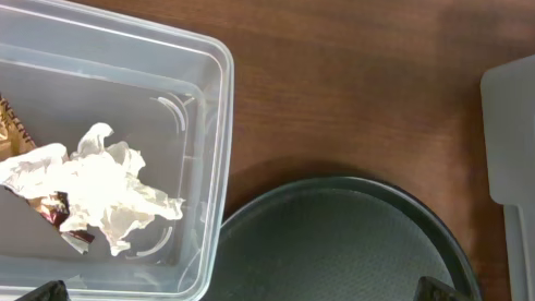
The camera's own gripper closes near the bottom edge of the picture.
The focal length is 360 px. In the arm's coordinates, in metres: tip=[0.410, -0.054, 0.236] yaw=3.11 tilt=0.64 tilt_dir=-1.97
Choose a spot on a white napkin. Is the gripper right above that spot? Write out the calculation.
White napkin: pixel (114, 204)
Where the gripper would land: (175, 243)
Gap right in the picture ≈ -0.051 m
Gap up in the picture ≈ 0.032 m
Picture right, in the arm's axes = (cos(yaw), sin(yaw)) = (cos(3.11), sin(3.11)) = (-1.000, 0.032)
Picture up, in the arm's axes = (-sin(yaw), cos(yaw)) = (-0.032, -1.000)
Move = gap right × picture right + gap up × picture up = -0.051 × (-1.000, 0.032) + 0.032 × (-0.032, -1.000) = (0.050, -0.034) m
New position = tip + move = (0.410, -0.054) + (0.050, -0.034) = (0.460, -0.088) m
Distance to move = √(0.050² + (-0.034)²) = 0.060 m
Lined up (within 0.02 m)? 0.060 ≥ 0.02, so no
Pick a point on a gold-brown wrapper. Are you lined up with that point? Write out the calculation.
Gold-brown wrapper: pixel (0, 135)
Where the gripper would land: (175, 243)
Gap right in the picture ≈ -0.143 m
Gap up in the picture ≈ 0.086 m
Picture right, in the arm's axes = (cos(yaw), sin(yaw)) = (cos(3.11), sin(3.11)) = (-1.000, 0.032)
Picture up, in the arm's axes = (-sin(yaw), cos(yaw)) = (-0.032, -1.000)
Move = gap right × picture right + gap up × picture up = -0.143 × (-1.000, 0.032) + 0.086 × (-0.032, -1.000) = (0.140, -0.091) m
New position = tip + move = (0.410, -0.054) + (0.140, -0.091) = (0.550, -0.145) m
Distance to move = √(0.140² + (-0.091)²) = 0.167 m
Lined up (within 0.02 m)? 0.167 ≥ 0.02, so no
